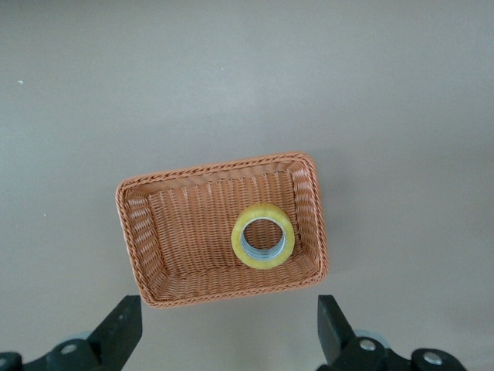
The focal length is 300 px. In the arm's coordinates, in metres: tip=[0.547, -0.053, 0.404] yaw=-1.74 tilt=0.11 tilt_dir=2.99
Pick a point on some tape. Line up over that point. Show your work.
Tape: at (256, 258)
Going straight down, the gripper lands at: (243, 179)
Gap right in the picture ~ 0.021 m
Gap up in the picture ~ -0.135 m
Picture right, in the arm's axes = (cos(yaw), sin(yaw)) = (cos(-1.74), sin(-1.74)) = (-0.168, -0.986)
Picture up, in the arm's axes = (-sin(yaw), cos(yaw)) = (0.986, -0.168)
Move = gap right * picture right + gap up * picture up = 0.021 * (-0.168, -0.986) + (-0.135) * (0.986, -0.168) = (-0.137, 0.002) m
Target = tip + move = (0.547, -0.053) + (-0.137, 0.002) = (0.410, -0.051) m
Length of the move = sqrt((-0.137)**2 + 0.002**2) = 0.137 m
Lined up before moving (within 0.02 m)? 0.137 >= 0.02, so no
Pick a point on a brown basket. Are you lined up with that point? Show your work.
Brown basket: at (179, 214)
Going straight down, the gripper lands at: (243, 179)
Gap right in the picture ~ -0.123 m
Gap up in the picture ~ -0.065 m
Picture right, in the arm's axes = (cos(yaw), sin(yaw)) = (cos(-1.74), sin(-1.74)) = (-0.168, -0.986)
Picture up, in the arm's axes = (-sin(yaw), cos(yaw)) = (0.986, -0.168)
Move = gap right * picture right + gap up * picture up = -0.123 * (-0.168, -0.986) + (-0.065) * (0.986, -0.168) = (-0.043, 0.132) m
Target = tip + move = (0.547, -0.053) + (-0.043, 0.132) = (0.504, 0.079) m
Length of the move = sqrt((-0.043)**2 + 0.132**2) = 0.139 m
Lined up (within 0.02 m)? 0.139 >= 0.02, so no
